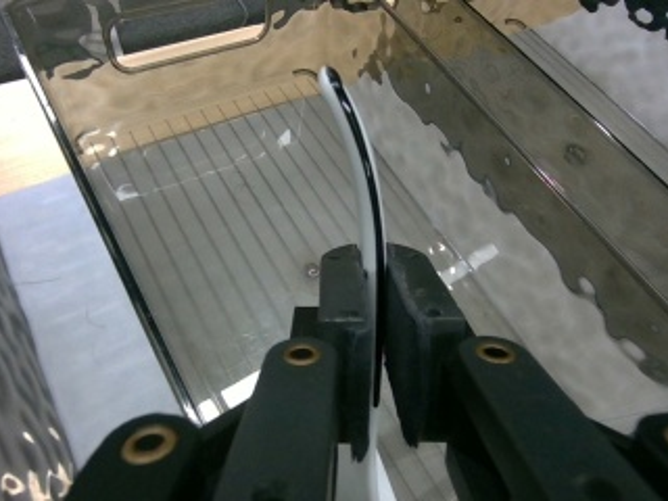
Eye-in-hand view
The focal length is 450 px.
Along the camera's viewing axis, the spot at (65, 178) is 23 centimetres out.
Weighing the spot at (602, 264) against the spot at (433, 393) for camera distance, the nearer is the spot at (433, 393).
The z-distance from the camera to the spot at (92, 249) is 21 centimetres.
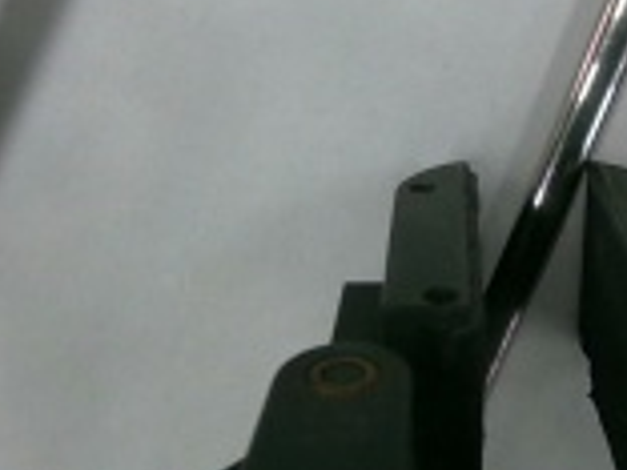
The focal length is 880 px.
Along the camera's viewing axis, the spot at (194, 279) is 12 centimetres out.
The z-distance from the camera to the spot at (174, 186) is 11 centimetres.
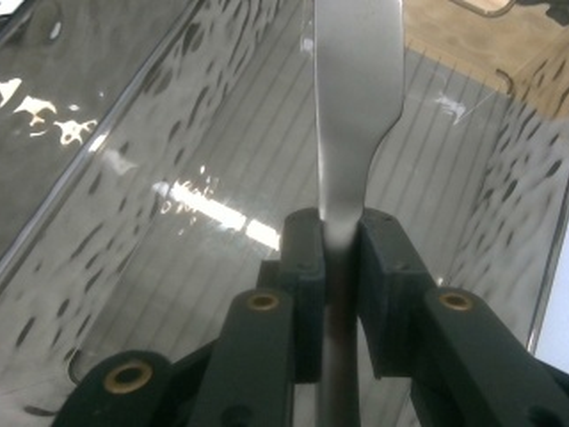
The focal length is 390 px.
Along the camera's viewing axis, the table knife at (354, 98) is 8 centimetres out.
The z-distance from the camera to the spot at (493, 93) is 23 centimetres.
